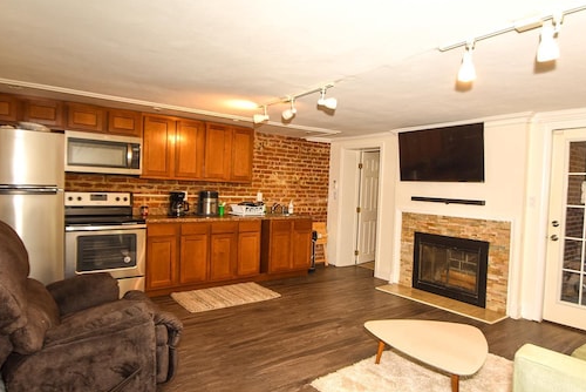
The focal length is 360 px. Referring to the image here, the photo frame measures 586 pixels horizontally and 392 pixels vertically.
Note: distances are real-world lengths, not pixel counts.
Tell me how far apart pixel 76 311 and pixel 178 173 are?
93.1 inches

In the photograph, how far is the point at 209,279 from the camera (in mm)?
4764

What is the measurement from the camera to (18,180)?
326 cm

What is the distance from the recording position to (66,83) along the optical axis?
3.28 m

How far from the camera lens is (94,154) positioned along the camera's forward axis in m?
4.02

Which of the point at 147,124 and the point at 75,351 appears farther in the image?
the point at 147,124

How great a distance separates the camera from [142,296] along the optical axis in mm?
2625

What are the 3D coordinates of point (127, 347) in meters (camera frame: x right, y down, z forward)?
(-1.01, 0.92, 2.16)

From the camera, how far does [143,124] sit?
438 cm

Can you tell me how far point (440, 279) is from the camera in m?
4.99

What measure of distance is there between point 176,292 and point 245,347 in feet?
5.74

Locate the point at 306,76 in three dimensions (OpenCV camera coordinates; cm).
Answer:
(10, -96, 290)

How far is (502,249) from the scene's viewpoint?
4.33 meters

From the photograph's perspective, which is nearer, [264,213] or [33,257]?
[33,257]

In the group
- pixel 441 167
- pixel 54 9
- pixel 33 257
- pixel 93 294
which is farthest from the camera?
pixel 441 167

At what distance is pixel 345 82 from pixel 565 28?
1.47 metres

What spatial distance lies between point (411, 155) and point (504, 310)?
221 cm

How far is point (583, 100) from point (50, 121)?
5321mm

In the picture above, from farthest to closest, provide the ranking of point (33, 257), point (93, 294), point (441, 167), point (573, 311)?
1. point (441, 167)
2. point (573, 311)
3. point (33, 257)
4. point (93, 294)

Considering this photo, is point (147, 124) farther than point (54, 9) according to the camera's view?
Yes

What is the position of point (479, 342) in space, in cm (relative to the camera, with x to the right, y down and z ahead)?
(132, 103, 262)

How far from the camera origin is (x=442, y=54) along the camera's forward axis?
2372 millimetres

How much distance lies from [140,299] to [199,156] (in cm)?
270
